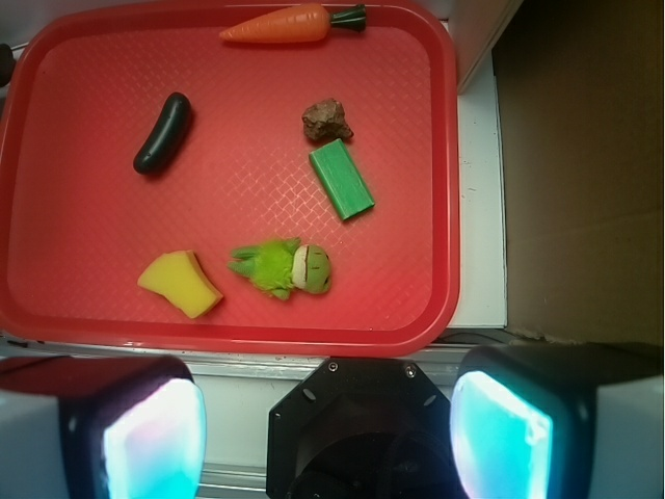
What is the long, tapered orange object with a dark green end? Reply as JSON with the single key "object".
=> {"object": "toy carrot"}
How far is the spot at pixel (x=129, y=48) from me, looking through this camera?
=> 30.5 centimeters.
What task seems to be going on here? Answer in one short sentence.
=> A gripper seems to be getting ready to pick up small objects from a tray.
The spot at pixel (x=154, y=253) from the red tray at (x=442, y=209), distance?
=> About 24.3 centimeters, straight-line.
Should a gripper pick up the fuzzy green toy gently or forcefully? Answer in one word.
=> Gently
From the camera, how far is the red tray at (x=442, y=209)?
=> Looks like 27.6 centimeters.
